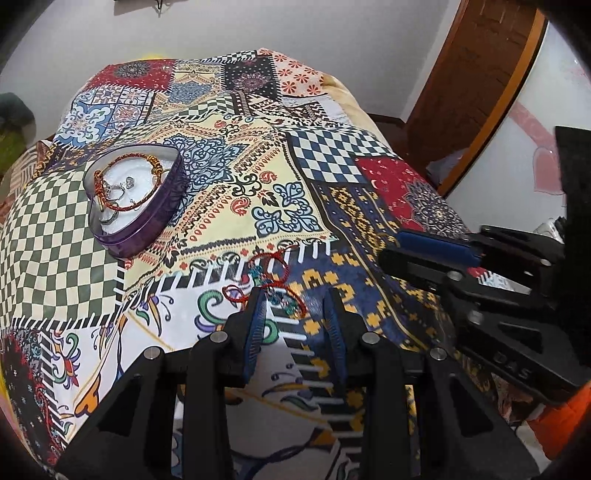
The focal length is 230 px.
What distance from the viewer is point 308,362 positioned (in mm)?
102

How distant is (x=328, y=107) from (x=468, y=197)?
917 mm

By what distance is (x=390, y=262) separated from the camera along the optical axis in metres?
0.12

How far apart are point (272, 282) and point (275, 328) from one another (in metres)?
0.03

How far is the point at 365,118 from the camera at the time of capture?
48.9 centimetres

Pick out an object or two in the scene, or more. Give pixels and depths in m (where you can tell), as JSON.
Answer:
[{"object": "red-and-gold beaded bracelet", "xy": [129, 177]}, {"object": "open heart-shaped purple tin", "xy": [148, 225], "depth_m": 0.143}, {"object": "brown wooden door", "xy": [477, 74]}]

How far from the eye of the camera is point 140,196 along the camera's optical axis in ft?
0.48

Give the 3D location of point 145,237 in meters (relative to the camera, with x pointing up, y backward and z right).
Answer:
(0.000, -0.145, -0.114)

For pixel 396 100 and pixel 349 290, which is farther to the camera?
pixel 396 100

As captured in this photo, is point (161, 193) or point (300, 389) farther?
point (161, 193)

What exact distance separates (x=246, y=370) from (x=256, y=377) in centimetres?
3.4

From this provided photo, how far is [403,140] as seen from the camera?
1.71 meters

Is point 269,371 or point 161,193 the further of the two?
point 161,193

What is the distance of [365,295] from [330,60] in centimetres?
163.7

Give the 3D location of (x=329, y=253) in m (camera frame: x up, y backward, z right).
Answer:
(-0.010, -0.149, 0.022)

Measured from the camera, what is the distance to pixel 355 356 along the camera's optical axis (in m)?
0.07

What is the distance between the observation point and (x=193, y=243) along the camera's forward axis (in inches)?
5.16

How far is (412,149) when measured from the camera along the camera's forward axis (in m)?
1.65
